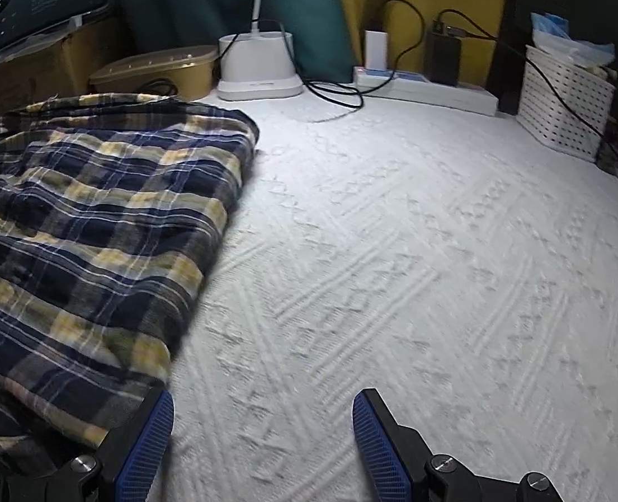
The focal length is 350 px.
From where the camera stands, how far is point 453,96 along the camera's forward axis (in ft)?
1.245

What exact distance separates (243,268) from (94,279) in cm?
7.5

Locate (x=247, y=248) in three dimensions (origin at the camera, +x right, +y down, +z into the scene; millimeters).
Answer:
(-33, -2, 187)

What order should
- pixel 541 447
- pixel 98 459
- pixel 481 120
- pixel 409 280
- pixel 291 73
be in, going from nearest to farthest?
pixel 98 459, pixel 541 447, pixel 409 280, pixel 481 120, pixel 291 73

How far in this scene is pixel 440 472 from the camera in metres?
0.067

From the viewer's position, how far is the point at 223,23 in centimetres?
38.9

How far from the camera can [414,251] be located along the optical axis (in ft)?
0.615

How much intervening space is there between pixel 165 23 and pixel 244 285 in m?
0.451

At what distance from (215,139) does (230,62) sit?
0.765 ft

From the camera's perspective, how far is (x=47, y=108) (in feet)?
0.656

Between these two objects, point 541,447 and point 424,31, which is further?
point 424,31

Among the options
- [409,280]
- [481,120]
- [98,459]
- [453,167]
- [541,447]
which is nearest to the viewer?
[98,459]

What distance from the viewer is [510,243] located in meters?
0.198

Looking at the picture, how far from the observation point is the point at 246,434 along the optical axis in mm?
115

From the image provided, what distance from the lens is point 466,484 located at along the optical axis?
62 mm

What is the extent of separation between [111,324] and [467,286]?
0.568 ft

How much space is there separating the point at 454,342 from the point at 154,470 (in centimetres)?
13.4

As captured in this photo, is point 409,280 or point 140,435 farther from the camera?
point 409,280

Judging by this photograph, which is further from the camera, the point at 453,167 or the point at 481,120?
the point at 481,120

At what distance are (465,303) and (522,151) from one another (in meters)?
0.251

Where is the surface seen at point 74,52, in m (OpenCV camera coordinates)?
(-0.267, -0.261, 0.300)

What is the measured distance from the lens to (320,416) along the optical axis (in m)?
0.121

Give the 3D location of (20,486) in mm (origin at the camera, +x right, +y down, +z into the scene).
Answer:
(-70, 55, 47)
